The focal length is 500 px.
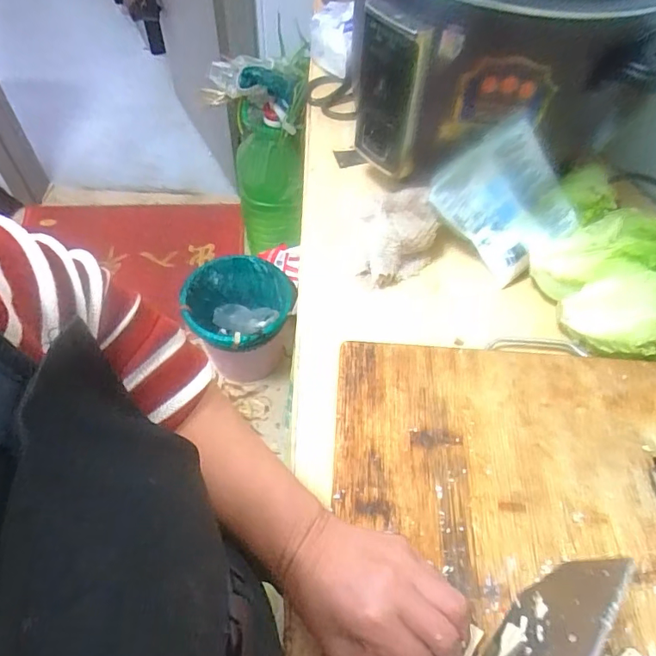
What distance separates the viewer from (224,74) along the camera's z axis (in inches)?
50.38

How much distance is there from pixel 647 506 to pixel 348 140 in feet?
1.74

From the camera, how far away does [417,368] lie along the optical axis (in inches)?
18.19

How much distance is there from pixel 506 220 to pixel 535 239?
0.04m

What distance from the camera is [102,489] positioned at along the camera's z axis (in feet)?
0.58

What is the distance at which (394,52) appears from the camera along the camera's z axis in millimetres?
500

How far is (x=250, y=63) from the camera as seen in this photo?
48.19 inches

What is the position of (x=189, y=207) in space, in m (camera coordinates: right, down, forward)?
(-0.519, -0.451, 1.894)

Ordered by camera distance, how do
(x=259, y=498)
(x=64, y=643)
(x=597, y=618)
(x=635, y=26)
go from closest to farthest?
(x=64, y=643)
(x=597, y=618)
(x=259, y=498)
(x=635, y=26)

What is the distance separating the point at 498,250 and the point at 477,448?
0.23 metres

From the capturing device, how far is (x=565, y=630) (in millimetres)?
274

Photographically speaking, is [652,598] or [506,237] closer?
[652,598]

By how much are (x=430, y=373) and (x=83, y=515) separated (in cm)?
34.4

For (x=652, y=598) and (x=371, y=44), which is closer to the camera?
(x=652, y=598)

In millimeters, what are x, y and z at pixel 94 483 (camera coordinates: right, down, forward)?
(-82, 54, 176)

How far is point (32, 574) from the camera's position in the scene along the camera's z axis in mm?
141

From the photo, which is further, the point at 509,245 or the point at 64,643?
the point at 509,245

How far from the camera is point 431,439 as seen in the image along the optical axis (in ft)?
1.40

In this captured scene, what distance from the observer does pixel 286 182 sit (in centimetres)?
142.0

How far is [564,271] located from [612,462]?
19.3 centimetres

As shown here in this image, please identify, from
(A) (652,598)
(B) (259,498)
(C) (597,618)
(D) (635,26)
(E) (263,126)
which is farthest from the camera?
(E) (263,126)

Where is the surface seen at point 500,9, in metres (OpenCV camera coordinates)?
(0.149, -0.276, 0.436)

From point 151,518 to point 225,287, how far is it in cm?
118.9
